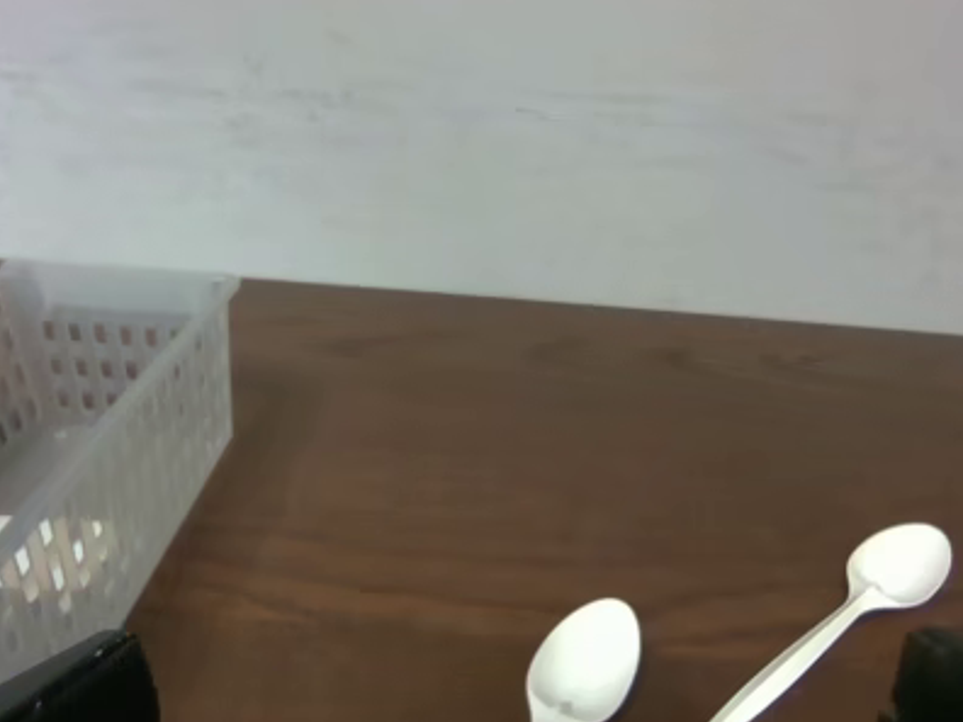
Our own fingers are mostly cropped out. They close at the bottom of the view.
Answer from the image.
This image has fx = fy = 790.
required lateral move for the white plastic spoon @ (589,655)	right
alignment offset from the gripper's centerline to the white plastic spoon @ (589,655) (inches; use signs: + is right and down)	1, 5
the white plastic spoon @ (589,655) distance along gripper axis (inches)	6
